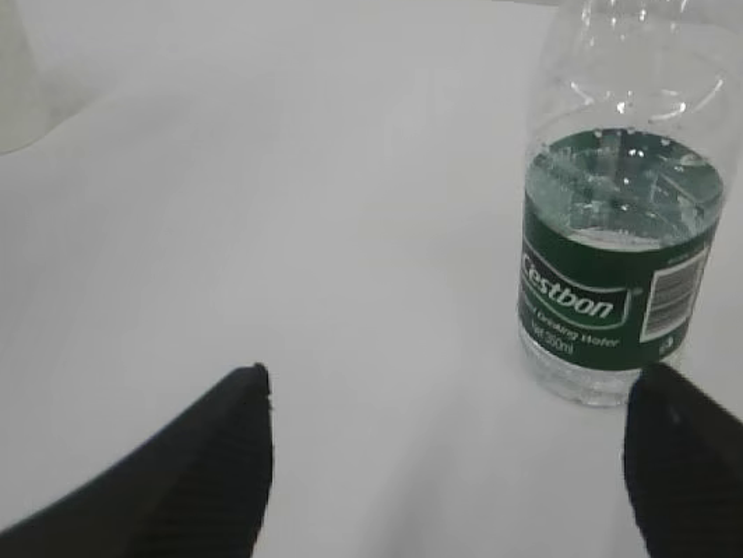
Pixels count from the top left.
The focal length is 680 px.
Relative to the jaws and in their own frame, the cup at pixel (18, 76) is 228 millimetres left, 0 millimetres up and 290 millimetres forward.
